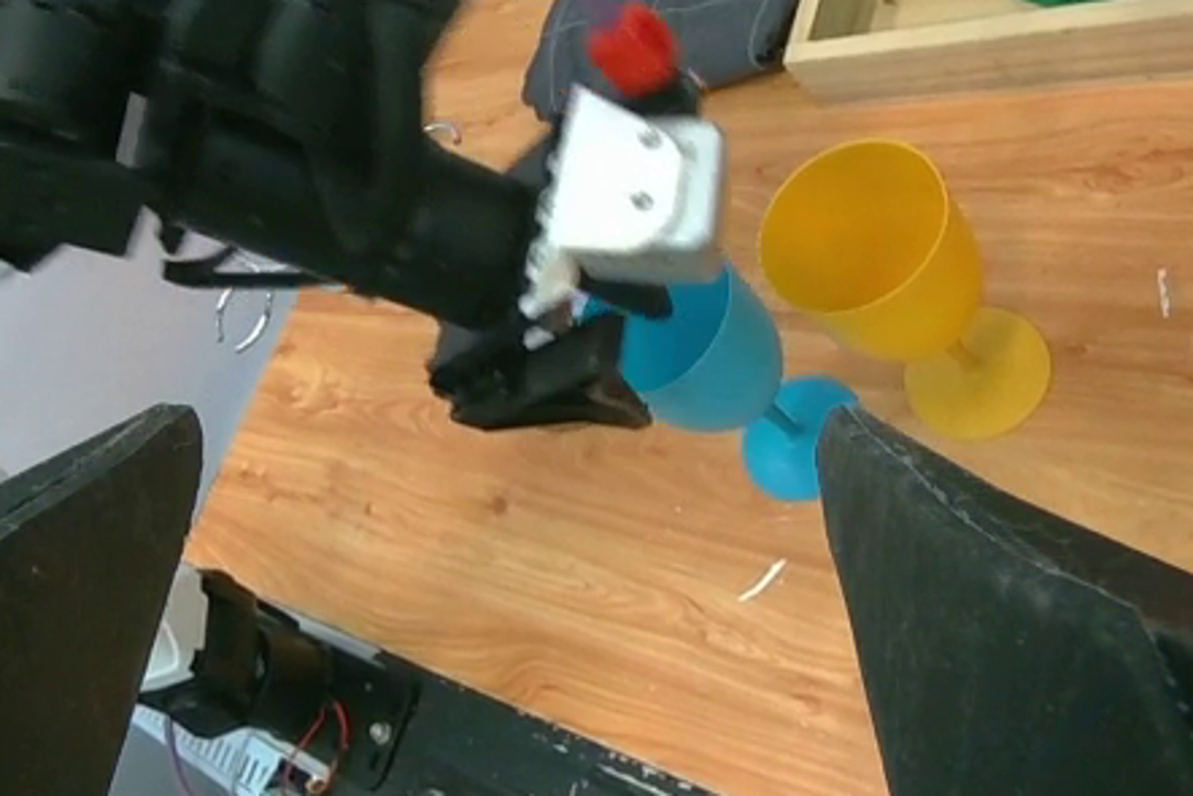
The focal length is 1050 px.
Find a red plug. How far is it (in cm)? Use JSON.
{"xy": [632, 49], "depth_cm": 29.6}
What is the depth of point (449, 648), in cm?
68.4
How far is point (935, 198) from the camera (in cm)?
44.2
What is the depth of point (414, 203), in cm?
33.1
